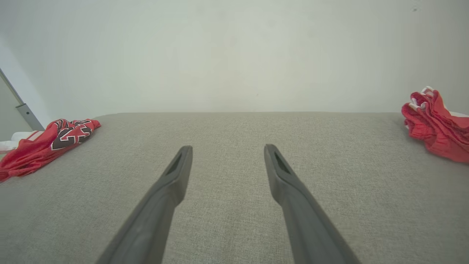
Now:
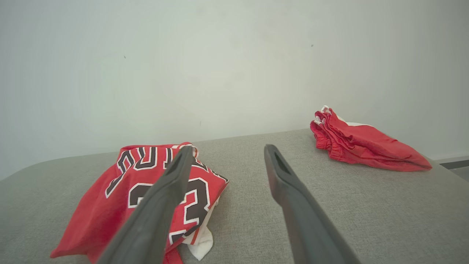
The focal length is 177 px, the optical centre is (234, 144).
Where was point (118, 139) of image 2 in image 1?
[175, 101]
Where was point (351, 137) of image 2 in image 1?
[467, 129]
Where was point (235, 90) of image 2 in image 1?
[305, 58]
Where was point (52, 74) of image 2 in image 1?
[121, 30]
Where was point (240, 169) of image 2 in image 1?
[313, 147]
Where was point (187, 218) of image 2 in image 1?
hidden
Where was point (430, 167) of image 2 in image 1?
out of view
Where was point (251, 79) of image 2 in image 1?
[327, 46]
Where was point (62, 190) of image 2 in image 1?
[130, 141]
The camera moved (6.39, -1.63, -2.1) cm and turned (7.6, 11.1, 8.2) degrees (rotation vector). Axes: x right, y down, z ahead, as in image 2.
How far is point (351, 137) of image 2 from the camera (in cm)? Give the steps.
Match in image 1: (467, 129)
Lens distortion: too large to triangulate
Depth: about 29.4 cm
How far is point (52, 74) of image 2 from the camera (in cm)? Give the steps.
Match in image 1: (121, 30)
Lens distortion: too large to triangulate
Depth: about 55.6 cm
